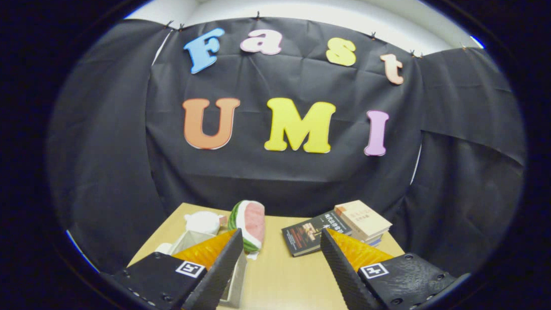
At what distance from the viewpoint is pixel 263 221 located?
25.73 inches

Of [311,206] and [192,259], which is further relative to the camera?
[311,206]

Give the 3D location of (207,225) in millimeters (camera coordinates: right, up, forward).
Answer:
(-269, -307, 531)

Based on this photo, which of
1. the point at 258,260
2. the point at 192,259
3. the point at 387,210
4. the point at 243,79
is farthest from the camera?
the point at 387,210

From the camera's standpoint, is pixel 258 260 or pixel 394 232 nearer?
pixel 258 260

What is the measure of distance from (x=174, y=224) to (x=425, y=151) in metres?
1.605

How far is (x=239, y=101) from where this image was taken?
0.818 meters

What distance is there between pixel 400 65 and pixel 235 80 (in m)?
1.183

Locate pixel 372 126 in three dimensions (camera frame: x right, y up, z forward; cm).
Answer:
(57.0, 20.2, 83.1)

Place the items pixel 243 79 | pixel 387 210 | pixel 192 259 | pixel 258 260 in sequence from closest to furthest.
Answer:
pixel 192 259 → pixel 258 260 → pixel 243 79 → pixel 387 210

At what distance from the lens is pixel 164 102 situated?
2.531 feet

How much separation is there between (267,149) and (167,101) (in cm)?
71.9

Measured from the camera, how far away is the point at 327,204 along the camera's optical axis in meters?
0.899

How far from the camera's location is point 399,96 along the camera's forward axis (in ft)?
2.567

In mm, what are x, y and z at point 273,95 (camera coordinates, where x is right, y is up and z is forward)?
(-15, 362, 814)

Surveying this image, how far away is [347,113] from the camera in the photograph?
834 mm

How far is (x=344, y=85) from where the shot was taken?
31.80 inches

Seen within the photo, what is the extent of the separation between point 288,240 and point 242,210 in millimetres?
234

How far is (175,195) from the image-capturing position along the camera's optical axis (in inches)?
35.00

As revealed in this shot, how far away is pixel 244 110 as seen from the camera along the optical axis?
0.828 metres

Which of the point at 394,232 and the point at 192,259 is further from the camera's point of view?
the point at 394,232

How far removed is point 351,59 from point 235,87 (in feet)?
2.454

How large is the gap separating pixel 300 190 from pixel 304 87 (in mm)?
656
